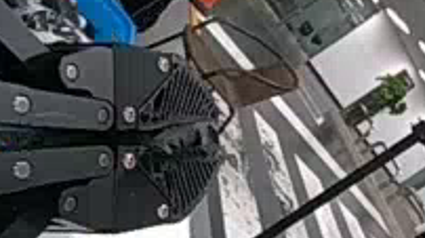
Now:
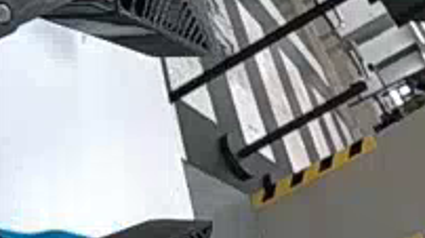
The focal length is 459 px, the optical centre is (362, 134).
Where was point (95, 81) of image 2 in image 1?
out of view
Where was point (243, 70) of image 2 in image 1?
[302, 227]
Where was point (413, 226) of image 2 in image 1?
out of view
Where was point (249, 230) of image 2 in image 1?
out of view
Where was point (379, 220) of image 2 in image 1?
out of view
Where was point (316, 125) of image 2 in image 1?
out of view
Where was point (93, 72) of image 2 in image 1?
out of view
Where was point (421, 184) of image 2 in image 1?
out of view
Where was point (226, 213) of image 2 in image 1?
out of view
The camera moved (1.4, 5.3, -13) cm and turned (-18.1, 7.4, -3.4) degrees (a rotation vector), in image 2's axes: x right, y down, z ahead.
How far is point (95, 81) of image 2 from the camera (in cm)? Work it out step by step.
Match in image 1: out of view, so can't triangulate
Estimated depth ~ 49.8 cm
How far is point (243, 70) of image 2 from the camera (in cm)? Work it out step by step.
Match in image 1: (302, 227)
Lens distortion: small
Without the rotation = (302, 227) rotated by (18.1, -7.4, 3.4) degrees = (240, 75)
Parallax in y = 75 - 70 = 5 px, too small to triangulate
Estimated depth ~ 380.8 cm
